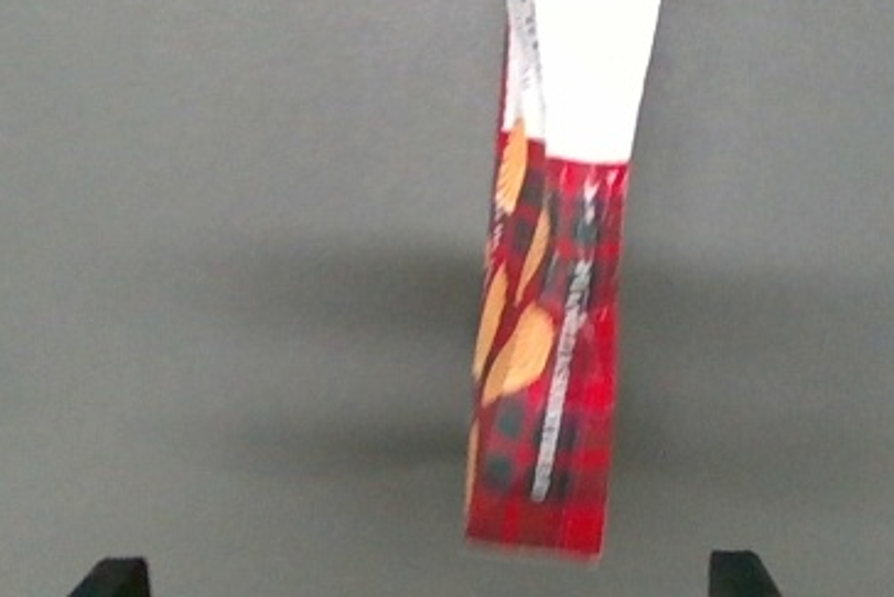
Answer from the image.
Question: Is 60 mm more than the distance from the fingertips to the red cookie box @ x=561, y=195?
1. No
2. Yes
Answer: 1

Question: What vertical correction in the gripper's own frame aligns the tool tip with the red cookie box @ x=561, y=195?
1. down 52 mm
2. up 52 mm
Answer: 2

